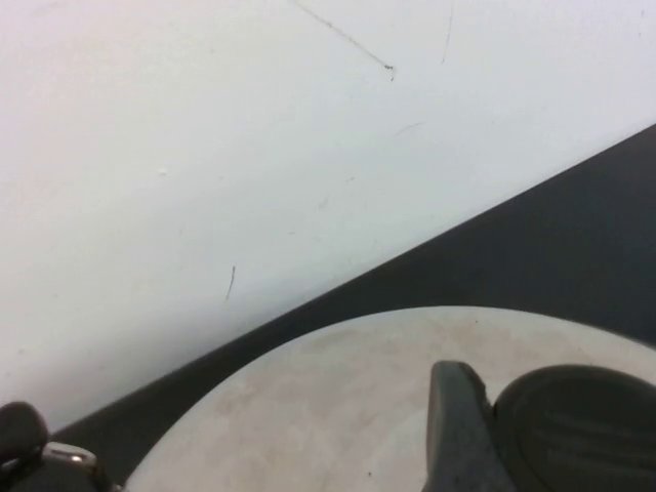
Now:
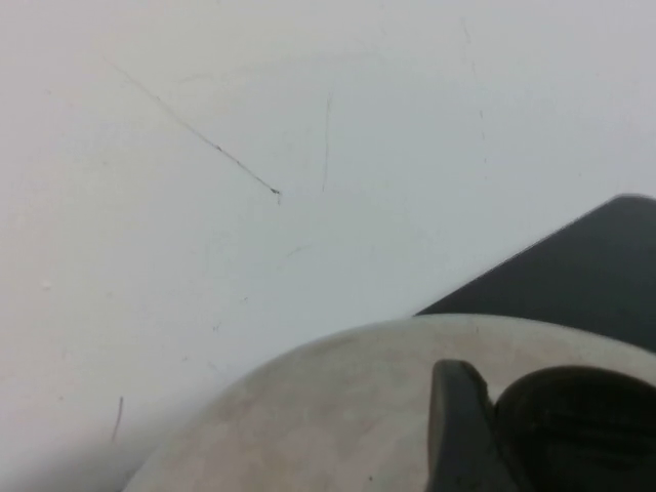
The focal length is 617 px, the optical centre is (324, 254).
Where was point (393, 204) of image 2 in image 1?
[523, 72]
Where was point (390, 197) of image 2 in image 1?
[520, 65]
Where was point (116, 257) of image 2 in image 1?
[224, 144]
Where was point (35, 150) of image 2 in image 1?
[141, 41]
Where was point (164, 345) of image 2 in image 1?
[271, 223]
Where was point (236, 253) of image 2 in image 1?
[343, 134]
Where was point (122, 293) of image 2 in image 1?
[231, 177]
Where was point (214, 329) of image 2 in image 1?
[319, 208]
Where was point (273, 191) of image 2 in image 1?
[386, 67]
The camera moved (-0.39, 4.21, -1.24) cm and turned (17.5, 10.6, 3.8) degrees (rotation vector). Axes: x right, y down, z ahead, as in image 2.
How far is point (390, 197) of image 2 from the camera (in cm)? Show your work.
Same point in image 1: (520, 65)
Lens distortion: small
With the camera's turn undone = (520, 65) rotated by (-17.5, -10.6, -3.8) degrees = (388, 255)
Disparity in y = 255 - 197 = 58 px
Pixels from centre = 255 - 254 = 1 px
Depth = (focal length × move down - pixels from centre × move ahead) / disparity = (617 × 4.21 - 1 × (-1.24)) / 58 = (2597.57 - (-1.24)) / 58 = 2598.81 / 58 = 44.8 cm
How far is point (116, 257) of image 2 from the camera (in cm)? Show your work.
Same point in image 1: (224, 144)
Lens distortion: small
With the camera's turn undone = (224, 144) rotated by (-17.5, -10.6, -3.8) degrees = (101, 345)
Disparity in y = 345 - 257 = 88 px
Pixels from centre = 345 - 254 = 91 px
Depth = (focal length × move down - pixels from centre × move ahead) / disparity = (617 × 4.21 - 91 × (-1.24)) / 88 = (2597.57 - (-112.84)) / 88 = 2710.41 / 88 = 30.8 cm
